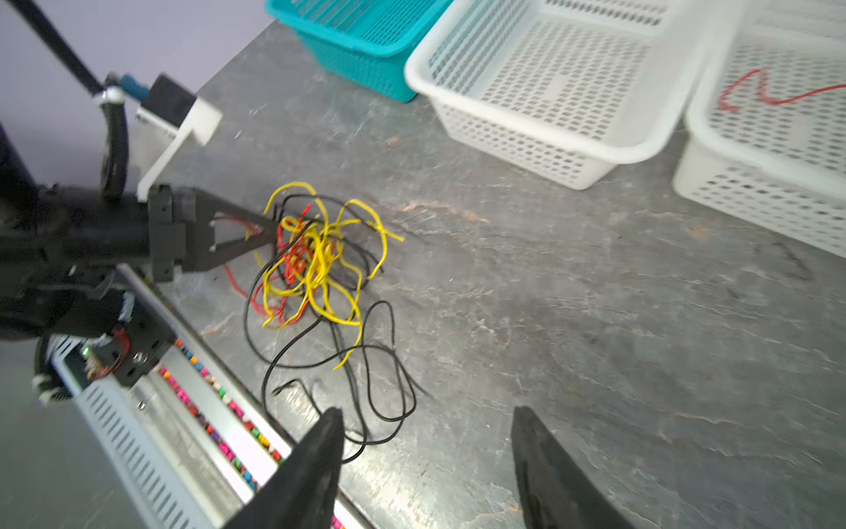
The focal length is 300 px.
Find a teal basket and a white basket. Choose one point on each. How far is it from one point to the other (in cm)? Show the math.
Teal basket: at (371, 54), depth: about 35.1 cm
White basket: at (559, 83), depth: about 41.3 cm
Offset across the image: about 25.0 cm
Depth offset = 41.3 - 35.1 = 6.2 cm
Total distance = sqrt(offset across the image^2 + depth offset^2) = sqrt(25.0^2 + 6.2^2) = 25.8 cm
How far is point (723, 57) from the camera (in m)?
0.27
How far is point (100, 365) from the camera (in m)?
0.35
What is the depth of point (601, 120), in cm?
38.0
